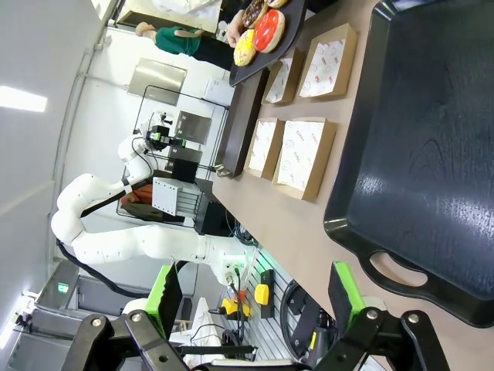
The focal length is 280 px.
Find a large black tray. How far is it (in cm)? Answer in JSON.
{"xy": [412, 197], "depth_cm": 28.4}
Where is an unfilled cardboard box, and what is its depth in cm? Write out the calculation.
Location: (266, 168)
Edges: (257, 176), (273, 118)
Apparent size = sqrt((273 - 257)^2 + (176 - 118)^2) = 60 px
True size: about 14.7 cm
Depth = focal length * true size / apparent size = 280 * 14.7 / 60 = 68.6 cm
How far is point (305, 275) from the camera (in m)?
0.454
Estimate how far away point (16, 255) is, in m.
2.401
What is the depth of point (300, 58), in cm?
61.1
